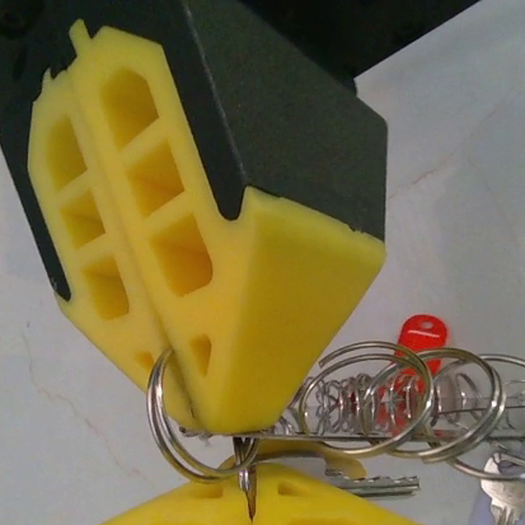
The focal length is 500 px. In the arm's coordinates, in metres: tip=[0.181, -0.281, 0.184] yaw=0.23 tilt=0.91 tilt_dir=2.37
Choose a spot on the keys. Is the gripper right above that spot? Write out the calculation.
Keys: at (498, 502)
Going straight down, the gripper lands at: (464, 464)
Offset right in the picture ≈ 0.009 m
Offset up in the picture ≈ -0.017 m
Picture right, in the arm's axes = (cos(yaw), sin(yaw)) = (cos(0.23), sin(0.23)) = (0.974, 0.228)
Picture up, in the arm's axes = (-sin(yaw), cos(yaw)) = (-0.228, 0.974)
Move = offset right × picture right + offset up × picture up = 0.009 × (0.974, 0.228) + (-0.017) × (-0.228, 0.974) = (0.013, -0.015) m
Goal = tip + move = (0.181, -0.281) + (0.013, -0.015) = (0.194, -0.296) m
Length of the move = √(0.013² + (-0.015)²) = 0.01985 m
Lined up (within 0.02 m)? 0.01985 < 0.02, so yes
